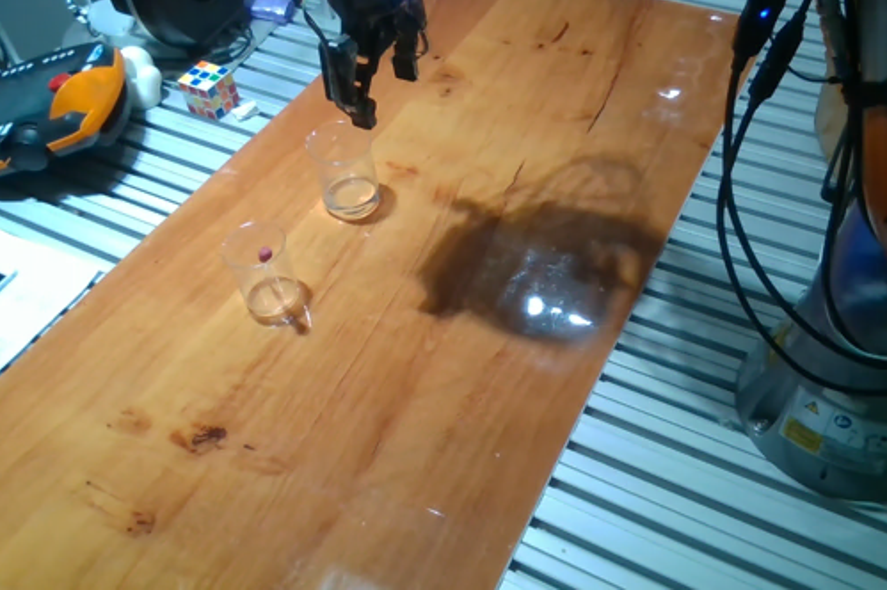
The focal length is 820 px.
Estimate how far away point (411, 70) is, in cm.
85.5
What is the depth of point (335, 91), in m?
0.763
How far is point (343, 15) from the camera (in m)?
0.731
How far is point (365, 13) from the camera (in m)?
0.724
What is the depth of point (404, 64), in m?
0.854
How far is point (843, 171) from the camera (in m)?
0.546
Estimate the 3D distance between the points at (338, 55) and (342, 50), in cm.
0.6
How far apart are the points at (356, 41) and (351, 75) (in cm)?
3.1
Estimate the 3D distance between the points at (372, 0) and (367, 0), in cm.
0.5
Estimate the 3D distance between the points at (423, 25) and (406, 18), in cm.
2.1
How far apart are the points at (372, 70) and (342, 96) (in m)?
0.038
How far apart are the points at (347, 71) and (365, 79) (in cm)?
3.3
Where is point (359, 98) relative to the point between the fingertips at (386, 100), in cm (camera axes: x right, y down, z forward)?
-1.6, 1.2, -6.8
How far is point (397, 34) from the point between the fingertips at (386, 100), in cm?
7.2
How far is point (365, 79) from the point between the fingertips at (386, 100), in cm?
7.3
